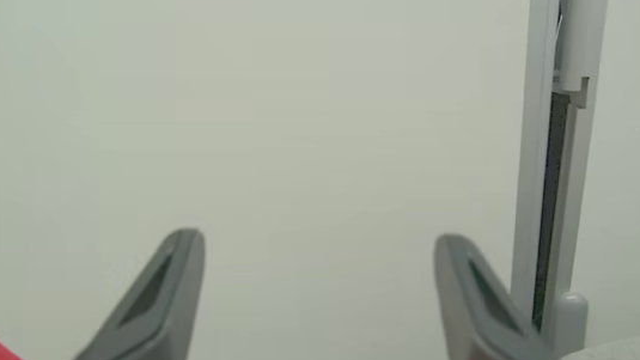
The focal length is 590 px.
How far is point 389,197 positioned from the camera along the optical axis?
65.8cm

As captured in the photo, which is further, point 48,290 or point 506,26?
point 48,290

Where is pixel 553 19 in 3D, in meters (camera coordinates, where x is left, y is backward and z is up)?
(-0.237, -0.604, 0.163)

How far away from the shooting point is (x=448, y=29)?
0.606 meters

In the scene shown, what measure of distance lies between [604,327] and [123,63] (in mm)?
645

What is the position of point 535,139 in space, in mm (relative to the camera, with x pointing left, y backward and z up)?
(-235, -642, 44)

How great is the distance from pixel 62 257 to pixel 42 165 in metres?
0.111

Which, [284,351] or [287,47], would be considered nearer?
[287,47]

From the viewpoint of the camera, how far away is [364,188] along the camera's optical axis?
65.5 cm

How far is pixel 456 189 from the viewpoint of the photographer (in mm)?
657

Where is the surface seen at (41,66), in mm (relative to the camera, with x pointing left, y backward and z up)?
(288, -614, 117)

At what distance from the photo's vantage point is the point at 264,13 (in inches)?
23.64

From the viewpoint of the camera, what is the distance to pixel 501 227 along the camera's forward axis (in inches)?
26.43

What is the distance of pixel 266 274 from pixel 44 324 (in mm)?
279

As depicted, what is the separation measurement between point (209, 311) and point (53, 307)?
188mm

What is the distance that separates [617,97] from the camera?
0.632 metres

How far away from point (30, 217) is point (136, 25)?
25.0cm

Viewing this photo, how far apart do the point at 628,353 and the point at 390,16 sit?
37.9 centimetres

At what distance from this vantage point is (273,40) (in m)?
0.608

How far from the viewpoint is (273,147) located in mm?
640
